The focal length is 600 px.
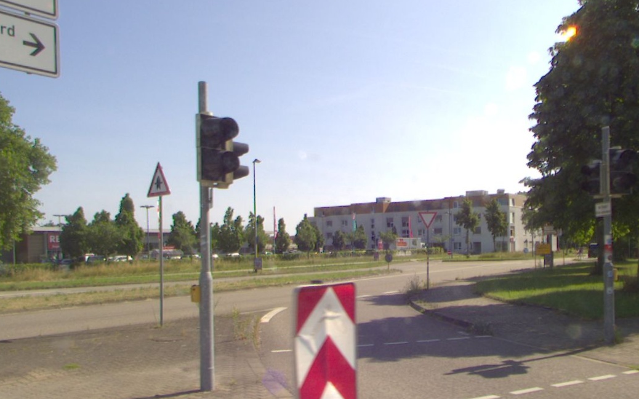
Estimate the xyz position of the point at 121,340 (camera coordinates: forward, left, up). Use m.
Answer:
(11.16, 3.59, -2.50)

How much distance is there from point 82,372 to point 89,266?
177 feet

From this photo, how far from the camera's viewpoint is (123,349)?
33.3ft

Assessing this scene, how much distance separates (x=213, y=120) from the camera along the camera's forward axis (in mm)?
7036

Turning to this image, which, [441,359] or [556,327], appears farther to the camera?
[556,327]

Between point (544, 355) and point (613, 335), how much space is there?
4.93 feet

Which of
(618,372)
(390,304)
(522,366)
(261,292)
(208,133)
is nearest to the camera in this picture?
(208,133)

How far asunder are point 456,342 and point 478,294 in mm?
10536

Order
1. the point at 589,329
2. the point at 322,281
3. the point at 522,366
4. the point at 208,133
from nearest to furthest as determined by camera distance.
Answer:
the point at 208,133 < the point at 522,366 < the point at 589,329 < the point at 322,281

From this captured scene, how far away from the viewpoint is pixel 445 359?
905 centimetres

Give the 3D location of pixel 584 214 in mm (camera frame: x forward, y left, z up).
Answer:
(16369, -7405, -383)

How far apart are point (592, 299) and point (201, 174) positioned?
12192mm

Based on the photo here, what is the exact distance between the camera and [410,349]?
10.2m

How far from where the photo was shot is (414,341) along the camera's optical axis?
1117 centimetres

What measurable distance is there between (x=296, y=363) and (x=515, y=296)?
10.3 meters

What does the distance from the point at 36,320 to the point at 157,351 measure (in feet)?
25.3

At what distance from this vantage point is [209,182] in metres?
7.16

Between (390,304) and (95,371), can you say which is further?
(390,304)

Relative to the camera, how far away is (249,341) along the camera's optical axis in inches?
422

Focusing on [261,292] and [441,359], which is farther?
[261,292]

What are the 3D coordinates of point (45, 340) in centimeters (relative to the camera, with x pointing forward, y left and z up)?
(1187, 523, -262)

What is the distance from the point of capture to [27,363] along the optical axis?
903 cm

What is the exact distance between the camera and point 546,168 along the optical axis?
2976 cm
